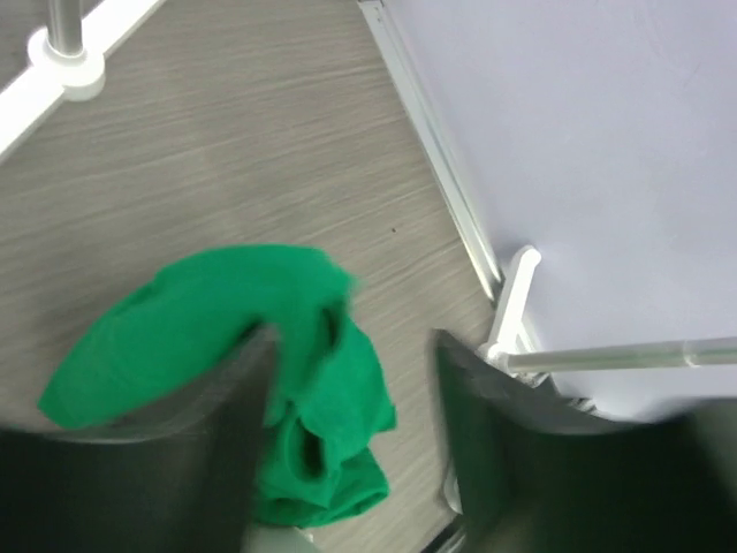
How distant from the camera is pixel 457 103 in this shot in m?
0.663

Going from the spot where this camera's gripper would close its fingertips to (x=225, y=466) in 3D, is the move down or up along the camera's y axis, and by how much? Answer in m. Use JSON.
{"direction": "down", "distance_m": 0.017}

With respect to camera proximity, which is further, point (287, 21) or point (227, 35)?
point (287, 21)

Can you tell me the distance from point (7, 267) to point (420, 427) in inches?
17.31

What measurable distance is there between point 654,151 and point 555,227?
159 mm

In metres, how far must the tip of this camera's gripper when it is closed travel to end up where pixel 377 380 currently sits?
0.292

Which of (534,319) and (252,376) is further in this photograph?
(534,319)

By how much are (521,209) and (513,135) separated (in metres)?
0.106

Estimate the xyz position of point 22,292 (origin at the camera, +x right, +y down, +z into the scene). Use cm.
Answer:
(-28.7, 1.1, 36.9)

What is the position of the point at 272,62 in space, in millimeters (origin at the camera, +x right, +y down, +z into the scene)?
(-114, -254, 527)

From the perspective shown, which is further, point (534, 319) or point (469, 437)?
point (534, 319)

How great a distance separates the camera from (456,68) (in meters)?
0.641

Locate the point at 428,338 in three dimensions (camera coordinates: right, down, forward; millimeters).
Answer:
(75, 74, 568)

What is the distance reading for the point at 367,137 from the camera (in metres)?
0.577

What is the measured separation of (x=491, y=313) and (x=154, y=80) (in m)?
0.494

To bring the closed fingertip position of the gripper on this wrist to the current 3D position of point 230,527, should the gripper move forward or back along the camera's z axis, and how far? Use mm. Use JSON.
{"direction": "back", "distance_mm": 60}

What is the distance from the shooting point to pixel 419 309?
0.569 m

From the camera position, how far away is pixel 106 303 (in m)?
0.398

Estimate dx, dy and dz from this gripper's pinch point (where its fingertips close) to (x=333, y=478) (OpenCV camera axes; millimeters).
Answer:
(-30, 164, 263)

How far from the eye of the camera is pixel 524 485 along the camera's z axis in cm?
6.5

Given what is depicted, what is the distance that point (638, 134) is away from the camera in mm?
500

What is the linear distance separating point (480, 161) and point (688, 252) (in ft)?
0.969

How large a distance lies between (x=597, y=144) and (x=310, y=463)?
0.479 metres

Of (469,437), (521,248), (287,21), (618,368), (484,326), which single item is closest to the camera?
(469,437)

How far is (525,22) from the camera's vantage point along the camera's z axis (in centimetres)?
54.2

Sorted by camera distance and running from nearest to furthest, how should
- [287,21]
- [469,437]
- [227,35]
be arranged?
1. [469,437]
2. [227,35]
3. [287,21]

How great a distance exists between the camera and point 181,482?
0.211 ft
